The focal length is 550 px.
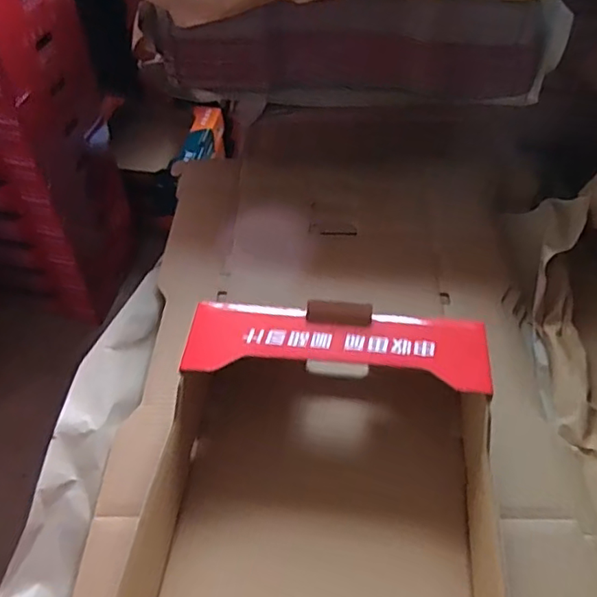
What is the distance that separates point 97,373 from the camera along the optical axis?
0.657m

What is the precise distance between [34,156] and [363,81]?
76.0cm

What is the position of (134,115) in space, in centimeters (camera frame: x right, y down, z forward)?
(-53.3, -59.5, 177.2)

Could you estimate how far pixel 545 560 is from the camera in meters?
0.500

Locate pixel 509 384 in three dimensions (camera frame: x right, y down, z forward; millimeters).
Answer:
(243, 99, 625)

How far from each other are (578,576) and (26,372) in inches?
55.59

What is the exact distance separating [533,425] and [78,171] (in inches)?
46.46

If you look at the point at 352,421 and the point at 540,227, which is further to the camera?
the point at 540,227

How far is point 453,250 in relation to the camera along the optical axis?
0.761 m

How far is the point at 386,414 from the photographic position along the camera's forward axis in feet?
1.994

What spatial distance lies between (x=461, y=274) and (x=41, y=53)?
3.075 feet

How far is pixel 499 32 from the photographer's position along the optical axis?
0.721m

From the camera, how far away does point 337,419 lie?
606 millimetres

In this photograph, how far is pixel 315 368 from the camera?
0.638m

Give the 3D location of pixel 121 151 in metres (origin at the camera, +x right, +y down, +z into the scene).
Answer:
(-0.588, -0.489, 1.820)

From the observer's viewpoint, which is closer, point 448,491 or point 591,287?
point 448,491

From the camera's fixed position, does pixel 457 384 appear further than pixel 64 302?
No

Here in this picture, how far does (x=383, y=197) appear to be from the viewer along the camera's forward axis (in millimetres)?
852

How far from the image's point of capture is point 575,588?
1.616ft

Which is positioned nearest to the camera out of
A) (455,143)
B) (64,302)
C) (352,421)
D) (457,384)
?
(457,384)

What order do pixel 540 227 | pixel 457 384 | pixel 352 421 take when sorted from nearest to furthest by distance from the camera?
pixel 457 384, pixel 352 421, pixel 540 227

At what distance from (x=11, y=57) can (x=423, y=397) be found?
95.5 centimetres

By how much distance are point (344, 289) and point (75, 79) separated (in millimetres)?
890
